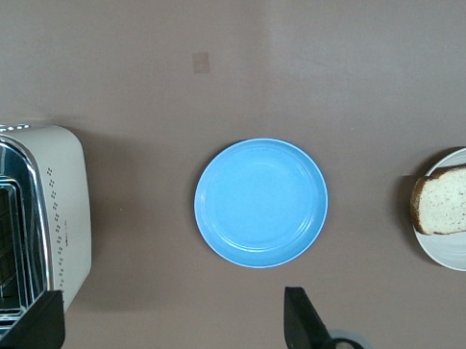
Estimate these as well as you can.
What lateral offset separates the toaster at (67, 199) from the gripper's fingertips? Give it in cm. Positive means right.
-15.2
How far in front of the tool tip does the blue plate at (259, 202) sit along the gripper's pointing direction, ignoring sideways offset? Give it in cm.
40.0
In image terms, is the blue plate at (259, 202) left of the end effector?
nope
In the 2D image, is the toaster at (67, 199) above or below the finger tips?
above
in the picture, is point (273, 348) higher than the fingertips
nope
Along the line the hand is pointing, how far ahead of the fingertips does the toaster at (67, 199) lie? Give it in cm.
29.0
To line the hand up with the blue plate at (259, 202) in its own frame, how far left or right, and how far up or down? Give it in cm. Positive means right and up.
(10.1, -4.5)
